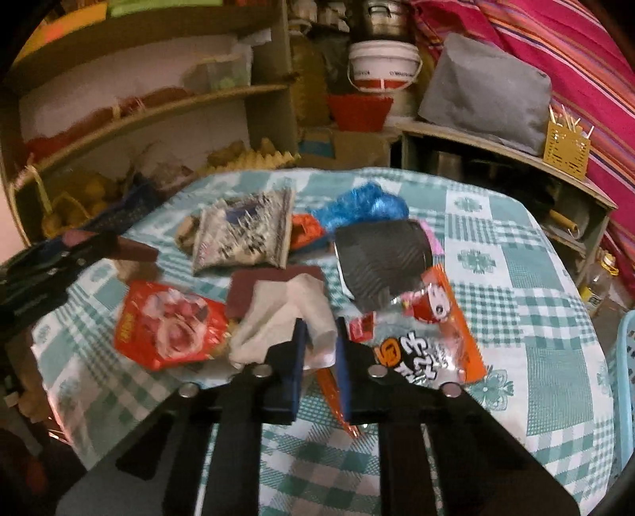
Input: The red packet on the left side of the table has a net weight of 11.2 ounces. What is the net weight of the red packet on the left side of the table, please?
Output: 11.2 ounces
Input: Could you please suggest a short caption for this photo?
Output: Gripper over a cluttered table
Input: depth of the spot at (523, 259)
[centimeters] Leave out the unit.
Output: 21.7
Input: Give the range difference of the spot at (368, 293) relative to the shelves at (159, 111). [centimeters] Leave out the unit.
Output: -23.3
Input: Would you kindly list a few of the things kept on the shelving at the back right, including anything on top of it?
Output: Grey fabric cover, yellow basket
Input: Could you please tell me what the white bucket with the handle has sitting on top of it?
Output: A metal pot
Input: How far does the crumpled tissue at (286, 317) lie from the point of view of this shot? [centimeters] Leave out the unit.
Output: 13.2
